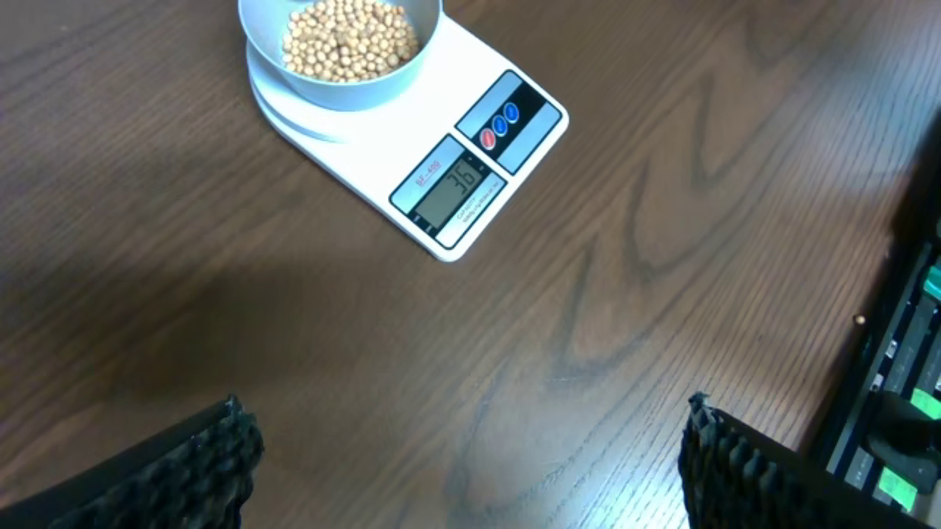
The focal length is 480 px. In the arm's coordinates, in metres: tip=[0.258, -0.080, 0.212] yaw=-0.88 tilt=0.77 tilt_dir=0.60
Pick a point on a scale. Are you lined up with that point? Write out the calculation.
Scale: pixel (435, 153)
Going straight down, the gripper lands at: (438, 422)
Gap right in the image ≈ -0.009 m
Gap up in the image ≈ 0.179 m
Image right, in the arm's axes = (cos(yaw), sin(yaw)) = (cos(-0.88), sin(-0.88)) = (0.637, -0.771)
Image up, in the arm's axes = (-sin(yaw), cos(yaw)) = (0.771, 0.637)
Move = gap right × image right + gap up × image up = -0.009 × (0.637, -0.771) + 0.179 × (0.771, 0.637) = (0.132, 0.121) m
Goal = tip + move = (0.258, -0.080) + (0.132, 0.121) = (0.390, 0.041) m
Length of the move = √(0.132² + 0.121²) = 0.179 m
Lined up (within 0.02 m)? 0.179 ≥ 0.02, so no
